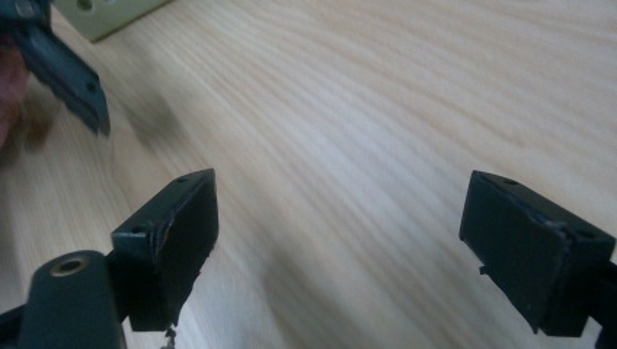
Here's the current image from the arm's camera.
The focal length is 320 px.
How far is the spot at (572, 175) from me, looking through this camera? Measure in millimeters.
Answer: 120
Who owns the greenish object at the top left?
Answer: I can't tell from the photo who owns it.
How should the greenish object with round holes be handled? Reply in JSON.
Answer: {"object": "greenish object with round holes", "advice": "Get a clearer view first, then grip it gently by an edge."}
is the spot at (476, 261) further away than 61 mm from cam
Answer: yep
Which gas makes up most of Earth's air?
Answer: Nitrogen
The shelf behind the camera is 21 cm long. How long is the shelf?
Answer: The shelf is 21 cm long.
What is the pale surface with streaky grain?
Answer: It looks like a wooden or wood-effect tabletop.
